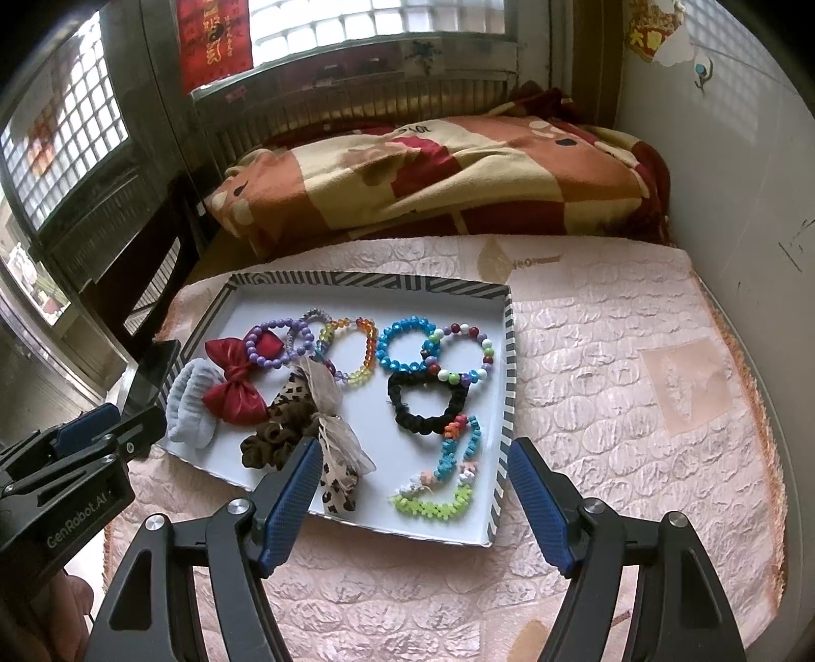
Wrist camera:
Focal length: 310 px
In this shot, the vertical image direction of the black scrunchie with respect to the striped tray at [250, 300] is down.
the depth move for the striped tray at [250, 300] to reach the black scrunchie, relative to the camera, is closer
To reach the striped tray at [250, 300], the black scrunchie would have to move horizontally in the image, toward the left.
